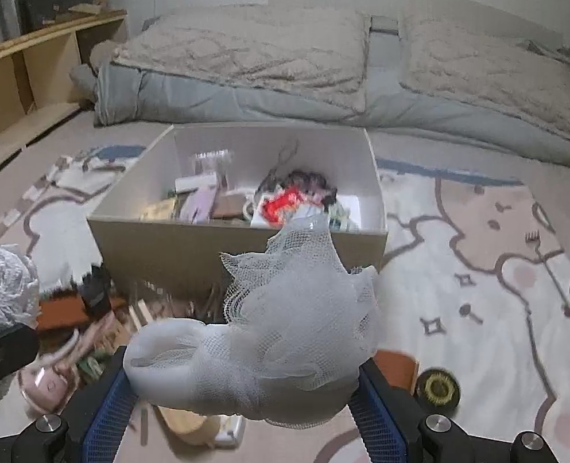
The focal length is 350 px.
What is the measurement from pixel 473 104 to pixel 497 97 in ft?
0.273

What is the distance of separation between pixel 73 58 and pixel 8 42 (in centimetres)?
30.8

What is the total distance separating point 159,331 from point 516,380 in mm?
365

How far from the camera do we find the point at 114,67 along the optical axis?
2.635 ft

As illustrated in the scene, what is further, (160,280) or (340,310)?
(160,280)

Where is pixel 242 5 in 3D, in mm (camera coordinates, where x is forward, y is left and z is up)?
(1017, 119, 769)

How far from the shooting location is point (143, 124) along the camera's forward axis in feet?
2.843

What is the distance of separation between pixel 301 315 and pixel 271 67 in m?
0.876

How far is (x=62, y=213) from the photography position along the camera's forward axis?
51.2cm

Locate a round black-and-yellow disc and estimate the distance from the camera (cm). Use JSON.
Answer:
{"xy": [438, 386], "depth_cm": 28.1}

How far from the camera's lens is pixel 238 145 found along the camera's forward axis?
0.537 metres

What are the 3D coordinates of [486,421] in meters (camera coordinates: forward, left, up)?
(0.260, -0.197, -0.171)

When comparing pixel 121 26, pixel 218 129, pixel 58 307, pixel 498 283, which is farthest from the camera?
pixel 121 26

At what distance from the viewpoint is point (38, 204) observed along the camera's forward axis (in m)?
0.508

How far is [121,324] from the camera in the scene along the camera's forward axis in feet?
1.057

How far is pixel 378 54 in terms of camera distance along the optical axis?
0.963 metres

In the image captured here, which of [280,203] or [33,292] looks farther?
[280,203]

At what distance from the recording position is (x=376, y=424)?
8.0 centimetres
